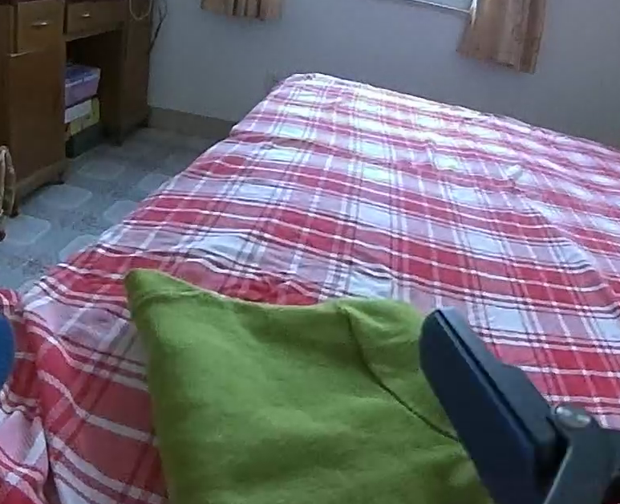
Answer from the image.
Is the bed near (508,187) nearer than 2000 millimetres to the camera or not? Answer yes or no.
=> Yes
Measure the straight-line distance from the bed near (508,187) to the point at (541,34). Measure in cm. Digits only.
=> 155.6
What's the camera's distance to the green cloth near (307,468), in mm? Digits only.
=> 269
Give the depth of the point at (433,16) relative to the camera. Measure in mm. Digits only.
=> 2062
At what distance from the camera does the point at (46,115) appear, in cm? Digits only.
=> 150.1
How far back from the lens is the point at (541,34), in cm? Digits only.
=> 195.1
